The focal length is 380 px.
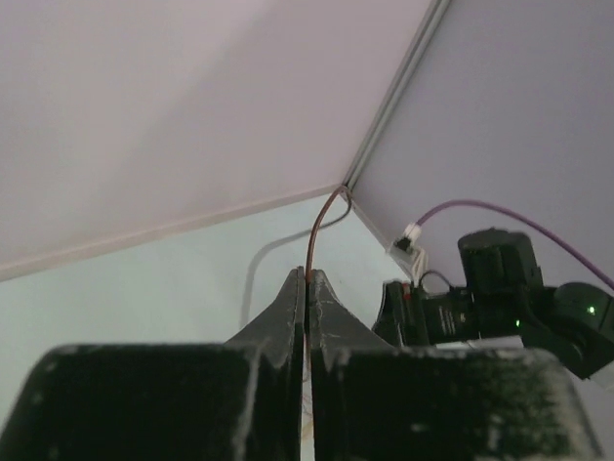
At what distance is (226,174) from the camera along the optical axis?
78.7cm

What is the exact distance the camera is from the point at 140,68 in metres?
0.53

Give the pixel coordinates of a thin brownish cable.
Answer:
[313, 232]

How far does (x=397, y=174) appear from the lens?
3.152ft

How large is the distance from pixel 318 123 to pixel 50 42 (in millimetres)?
510

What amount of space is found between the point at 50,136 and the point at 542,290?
0.64 meters

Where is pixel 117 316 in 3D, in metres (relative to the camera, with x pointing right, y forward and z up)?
(-0.320, 0.645, -0.146)

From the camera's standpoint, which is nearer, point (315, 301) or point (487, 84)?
point (315, 301)

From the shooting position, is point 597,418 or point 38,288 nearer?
point 38,288

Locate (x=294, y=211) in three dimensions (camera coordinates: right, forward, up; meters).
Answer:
(-0.031, 0.941, 0.047)

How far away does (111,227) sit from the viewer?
2.343ft

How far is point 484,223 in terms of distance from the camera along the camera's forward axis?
0.81m

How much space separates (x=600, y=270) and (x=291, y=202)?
65.3 centimetres

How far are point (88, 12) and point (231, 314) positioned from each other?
502 millimetres

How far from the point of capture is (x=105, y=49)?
19.12 inches

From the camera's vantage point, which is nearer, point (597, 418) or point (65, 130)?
point (65, 130)

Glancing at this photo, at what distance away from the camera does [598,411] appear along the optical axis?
729mm

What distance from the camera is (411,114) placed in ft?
2.90
